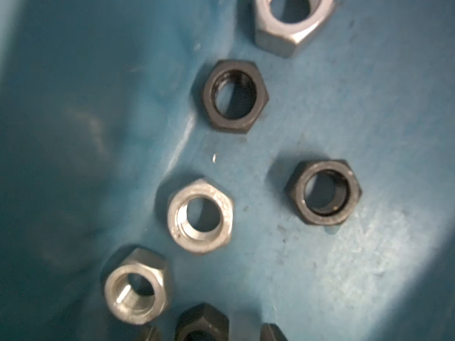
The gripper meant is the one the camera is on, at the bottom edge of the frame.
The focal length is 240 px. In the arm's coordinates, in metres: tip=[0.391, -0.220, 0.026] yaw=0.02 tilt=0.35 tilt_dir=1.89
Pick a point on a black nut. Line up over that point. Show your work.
Black nut: at (231, 71)
Where the gripper would land: (200, 333)
Gap right in the image ≈ 0.012 m
Gap up in the image ≈ 0.091 m
Image right, in the arm's axes = (cos(yaw), sin(yaw)) = (cos(0.02), sin(0.02)) = (1.000, 0.020)
Image up, in the arm's axes = (-sin(yaw), cos(yaw)) = (-0.020, 1.000)
Move = gap right × image right + gap up × image up = 0.012 × (1.000, 0.020) + 0.091 × (-0.020, 1.000) = (0.010, 0.091) m
New position = tip + move = (0.391, -0.220) + (0.010, 0.091) = (0.401, -0.129) m
Distance to move = √(0.010² + 0.091²) = 0.092 m
Lined up to begin with (within 0.02 m)? 0.092 ≥ 0.02, so no
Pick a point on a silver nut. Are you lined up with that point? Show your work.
Silver nut: at (197, 242)
Where the gripper would land: (200, 333)
Gap right in the image ≈ 0.000 m
Gap up in the image ≈ 0.035 m
Image right, in the arm's axes = (cos(yaw), sin(yaw)) = (cos(0.02), sin(0.02)) = (1.000, 0.020)
Image up, in the arm's axes = (-sin(yaw), cos(yaw)) = (-0.020, 1.000)
Move = gap right × image right + gap up × image up = 0.000 × (1.000, 0.020) + 0.035 × (-0.020, 1.000) = (-0.001, 0.035) m
New position = tip + move = (0.391, -0.220) + (-0.001, 0.035) = (0.390, -0.185) m
Distance to move = √((-0.001)² + 0.035²) = 0.035 m
Lined up (within 0.02 m)? 0.035 ≥ 0.02, so no
